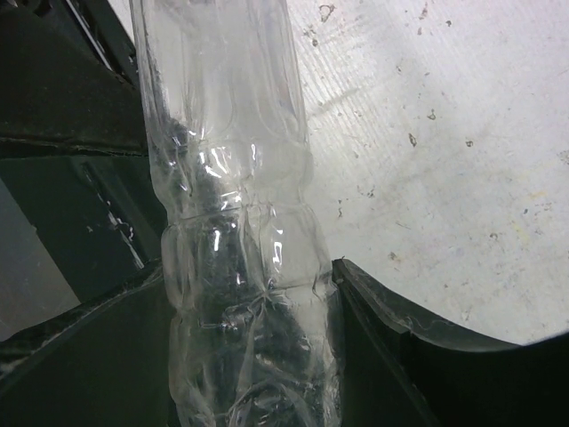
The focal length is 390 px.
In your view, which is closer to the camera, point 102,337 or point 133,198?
point 102,337

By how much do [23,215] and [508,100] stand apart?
0.420 meters

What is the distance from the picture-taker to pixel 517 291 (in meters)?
0.327

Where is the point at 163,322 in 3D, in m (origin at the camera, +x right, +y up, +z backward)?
(-0.034, -0.031, -0.107)

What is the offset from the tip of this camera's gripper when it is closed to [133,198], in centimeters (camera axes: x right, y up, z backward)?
(-12.0, 3.1, -17.9)

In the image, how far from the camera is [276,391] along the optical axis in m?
0.095

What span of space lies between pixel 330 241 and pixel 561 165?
19.1 centimetres

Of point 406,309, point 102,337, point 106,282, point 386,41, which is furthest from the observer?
point 106,282

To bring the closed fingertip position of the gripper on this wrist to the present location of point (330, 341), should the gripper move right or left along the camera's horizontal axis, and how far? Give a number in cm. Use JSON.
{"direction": "right", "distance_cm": 2.3}

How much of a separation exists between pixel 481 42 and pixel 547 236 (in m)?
0.163

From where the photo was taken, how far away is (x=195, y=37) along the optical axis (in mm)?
97

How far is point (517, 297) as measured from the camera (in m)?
0.327

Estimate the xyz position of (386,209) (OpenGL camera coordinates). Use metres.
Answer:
(0.083, 0.003, -0.322)

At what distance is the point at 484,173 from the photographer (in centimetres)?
31.5

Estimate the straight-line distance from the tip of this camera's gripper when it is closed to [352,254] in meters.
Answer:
0.192

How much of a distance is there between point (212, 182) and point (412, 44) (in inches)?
10.71

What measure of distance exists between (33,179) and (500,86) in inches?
15.57

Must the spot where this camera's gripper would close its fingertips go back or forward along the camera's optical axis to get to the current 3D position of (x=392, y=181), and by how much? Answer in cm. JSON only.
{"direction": "forward", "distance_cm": 17.0}

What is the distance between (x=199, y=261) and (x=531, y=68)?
32.2cm

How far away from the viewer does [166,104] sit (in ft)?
0.320

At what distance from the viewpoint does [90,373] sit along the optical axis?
0.061m

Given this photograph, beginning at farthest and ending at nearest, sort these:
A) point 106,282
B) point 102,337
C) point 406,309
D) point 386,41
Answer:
point 106,282, point 386,41, point 406,309, point 102,337

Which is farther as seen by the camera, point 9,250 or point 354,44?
point 9,250

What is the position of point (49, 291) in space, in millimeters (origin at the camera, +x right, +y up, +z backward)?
(-216, -71, -340)

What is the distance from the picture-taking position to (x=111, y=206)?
32.8 centimetres

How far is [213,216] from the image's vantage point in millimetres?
93

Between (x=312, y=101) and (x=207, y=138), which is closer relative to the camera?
(x=207, y=138)
